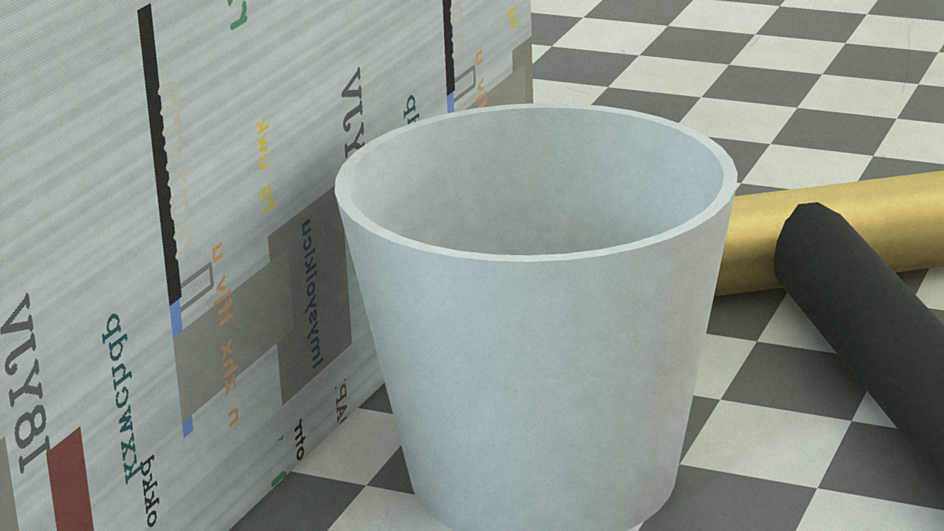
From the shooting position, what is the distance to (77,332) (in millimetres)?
423

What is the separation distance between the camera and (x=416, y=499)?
0.501m

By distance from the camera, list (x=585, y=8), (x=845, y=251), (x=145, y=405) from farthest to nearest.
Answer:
(x=585, y=8) → (x=845, y=251) → (x=145, y=405)

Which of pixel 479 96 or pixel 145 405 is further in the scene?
pixel 479 96

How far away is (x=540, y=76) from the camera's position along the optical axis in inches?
29.62

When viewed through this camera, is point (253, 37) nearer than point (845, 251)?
Yes

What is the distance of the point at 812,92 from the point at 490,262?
1.042ft

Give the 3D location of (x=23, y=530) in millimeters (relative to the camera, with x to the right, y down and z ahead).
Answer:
(-87, 51, 417)

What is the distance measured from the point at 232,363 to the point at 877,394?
15.5 cm

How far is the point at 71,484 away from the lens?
430 mm

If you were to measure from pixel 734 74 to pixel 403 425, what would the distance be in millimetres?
302

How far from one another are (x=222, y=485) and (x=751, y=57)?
341mm

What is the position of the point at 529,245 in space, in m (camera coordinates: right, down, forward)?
(0.014, -0.005, 0.522)

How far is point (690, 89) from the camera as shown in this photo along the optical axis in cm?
73.5

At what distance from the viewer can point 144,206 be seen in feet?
1.436

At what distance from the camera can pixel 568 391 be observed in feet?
1.493

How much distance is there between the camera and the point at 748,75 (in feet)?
2.445

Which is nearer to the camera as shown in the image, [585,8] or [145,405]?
[145,405]

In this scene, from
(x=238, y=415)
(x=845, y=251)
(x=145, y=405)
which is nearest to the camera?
(x=145, y=405)

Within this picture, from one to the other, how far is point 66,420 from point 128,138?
57mm

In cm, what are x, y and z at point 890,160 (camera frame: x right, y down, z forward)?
(13.1, -3.3, 67.3)

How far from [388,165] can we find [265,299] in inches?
1.67

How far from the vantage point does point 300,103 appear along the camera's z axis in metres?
0.489
